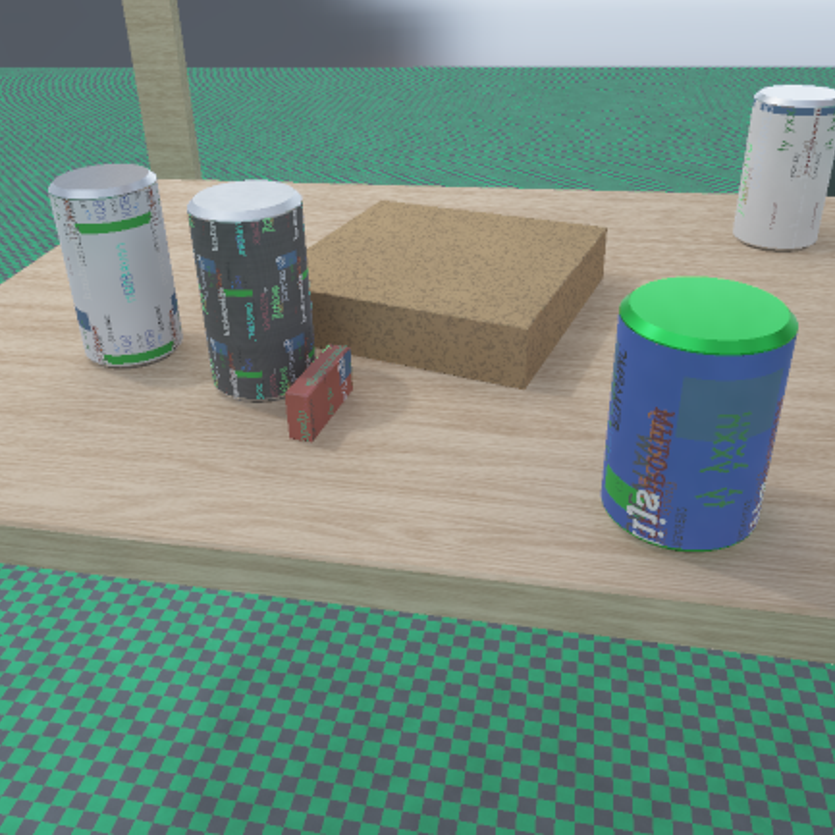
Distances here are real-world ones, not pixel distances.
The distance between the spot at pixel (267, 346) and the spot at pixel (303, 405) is 5.2 centimetres.
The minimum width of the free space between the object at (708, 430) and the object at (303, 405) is 16.1 centimetres.
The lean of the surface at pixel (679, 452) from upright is 0 deg.
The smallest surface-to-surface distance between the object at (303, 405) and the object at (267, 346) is 1.2 centimetres.
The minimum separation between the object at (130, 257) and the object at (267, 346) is 4.2 centimetres.
